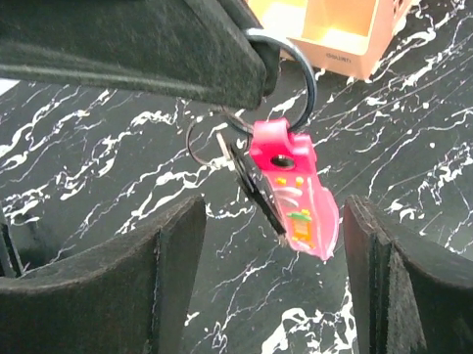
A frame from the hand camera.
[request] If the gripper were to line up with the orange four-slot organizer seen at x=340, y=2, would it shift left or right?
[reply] right
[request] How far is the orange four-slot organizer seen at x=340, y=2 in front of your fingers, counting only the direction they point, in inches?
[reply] 13.0
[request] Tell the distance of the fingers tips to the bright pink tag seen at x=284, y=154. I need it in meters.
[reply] 0.042
